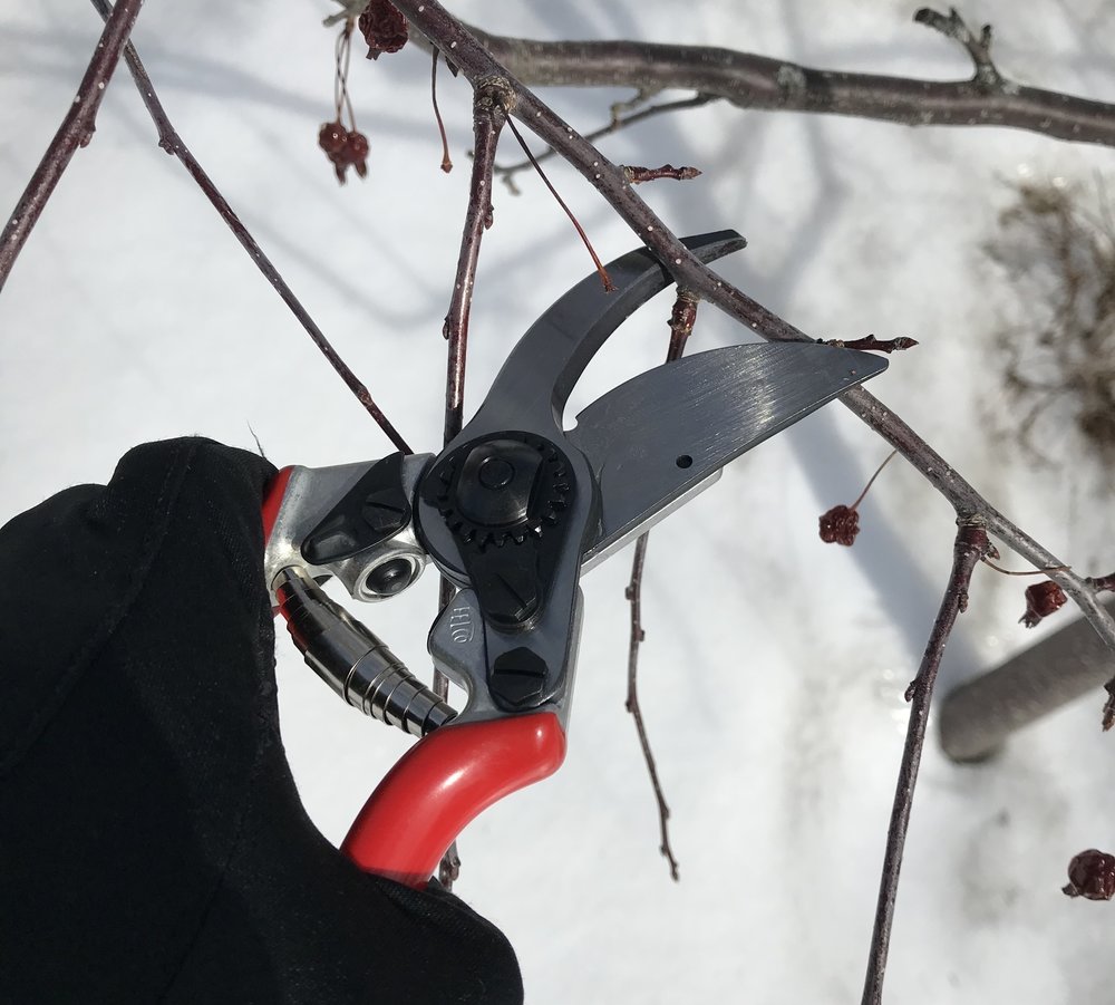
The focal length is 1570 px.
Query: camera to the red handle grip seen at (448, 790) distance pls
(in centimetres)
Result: approx. 26.0 cm
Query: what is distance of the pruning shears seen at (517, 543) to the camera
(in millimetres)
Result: approx. 284 mm
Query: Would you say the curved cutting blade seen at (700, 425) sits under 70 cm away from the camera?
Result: yes
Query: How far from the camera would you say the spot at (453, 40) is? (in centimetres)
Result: approx. 28.4 cm
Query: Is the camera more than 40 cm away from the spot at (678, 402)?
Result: no
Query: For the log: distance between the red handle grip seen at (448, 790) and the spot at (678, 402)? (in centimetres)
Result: approx. 8.5 cm
